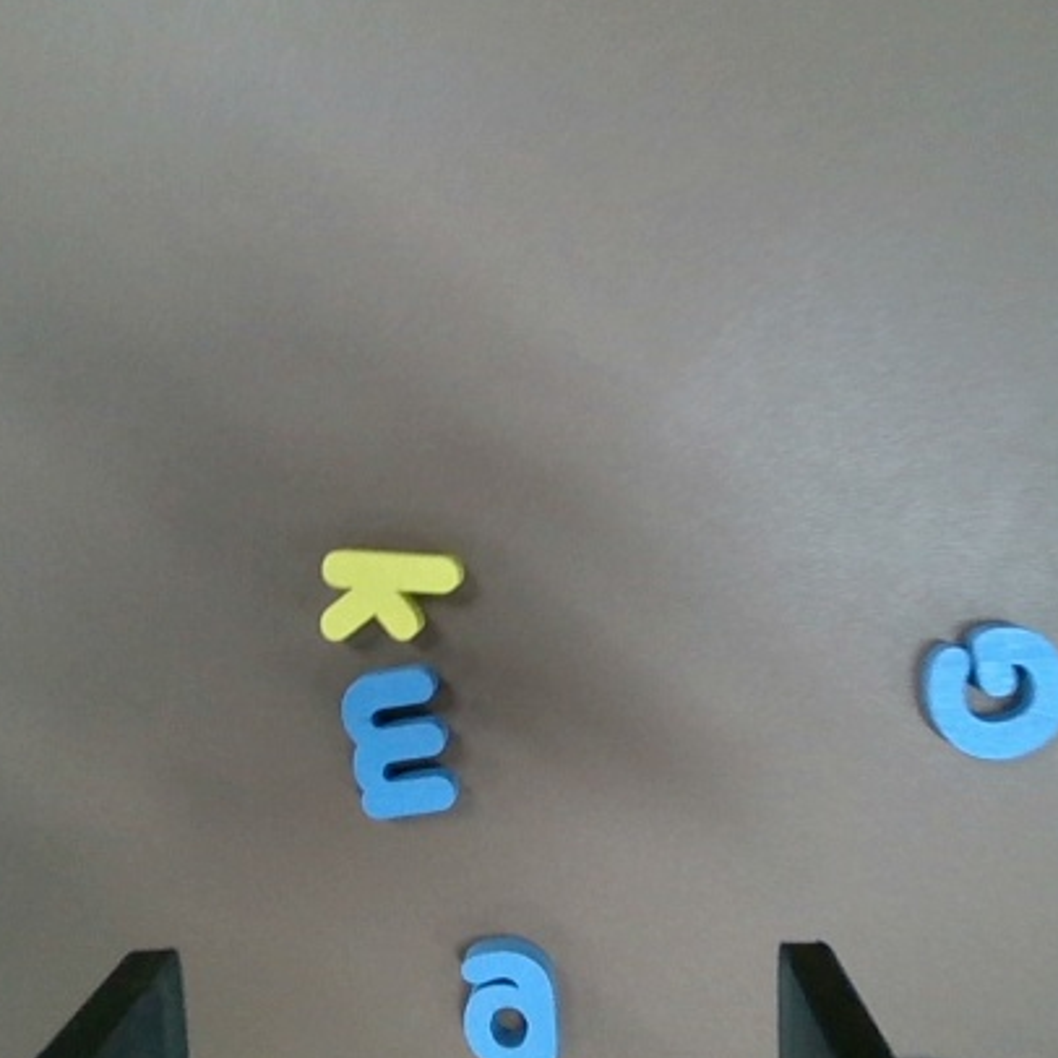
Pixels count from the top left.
- Find the true width of the blue letter @ (402, 785). [inches] A rough figure will do. Answer in JSON.
- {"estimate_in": 1}
- What's the depth to the blue letter @ (402, 785), in inches? A rough figure will do. Answer in JSON.
- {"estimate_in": 10}
